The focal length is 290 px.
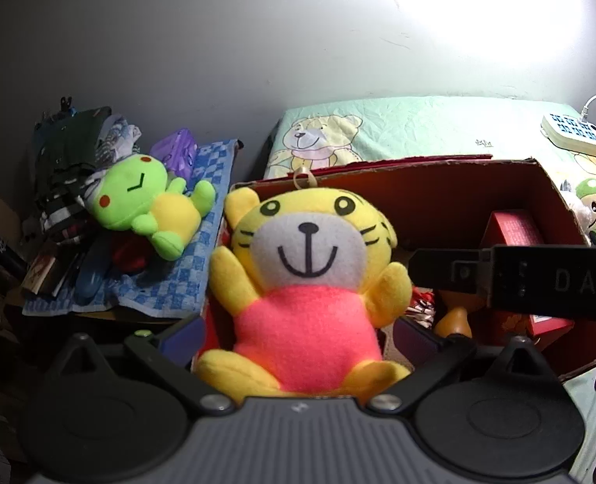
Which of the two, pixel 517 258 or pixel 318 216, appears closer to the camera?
pixel 517 258

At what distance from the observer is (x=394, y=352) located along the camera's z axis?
0.721 ft

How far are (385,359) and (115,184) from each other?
0.397m

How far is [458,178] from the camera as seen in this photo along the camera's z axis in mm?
226

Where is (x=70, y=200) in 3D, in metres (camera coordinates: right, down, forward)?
(-0.469, -0.087, 0.458)

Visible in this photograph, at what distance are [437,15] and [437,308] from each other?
0.555m

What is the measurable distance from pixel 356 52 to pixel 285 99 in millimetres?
193

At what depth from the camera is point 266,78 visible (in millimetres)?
558

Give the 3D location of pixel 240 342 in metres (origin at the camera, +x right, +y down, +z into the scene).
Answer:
(-0.036, 0.062, 0.169)

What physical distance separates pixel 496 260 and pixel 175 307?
376 millimetres

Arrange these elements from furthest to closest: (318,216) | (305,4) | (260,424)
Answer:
(305,4) → (318,216) → (260,424)

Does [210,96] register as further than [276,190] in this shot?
Yes

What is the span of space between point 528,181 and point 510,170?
0.089 ft

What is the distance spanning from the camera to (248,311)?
0.580 feet

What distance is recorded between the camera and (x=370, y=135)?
1.574 ft

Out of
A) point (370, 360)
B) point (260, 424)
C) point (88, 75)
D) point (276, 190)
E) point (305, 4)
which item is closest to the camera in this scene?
point (260, 424)

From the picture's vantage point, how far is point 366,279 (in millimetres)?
186

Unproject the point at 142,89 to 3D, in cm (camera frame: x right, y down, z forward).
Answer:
(-38.3, -37.7, 56.7)

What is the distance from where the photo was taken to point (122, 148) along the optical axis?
0.514 m

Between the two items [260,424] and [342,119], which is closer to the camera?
[260,424]

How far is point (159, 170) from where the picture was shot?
400 mm

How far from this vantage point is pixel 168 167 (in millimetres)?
472

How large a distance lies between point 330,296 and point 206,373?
8.7 centimetres
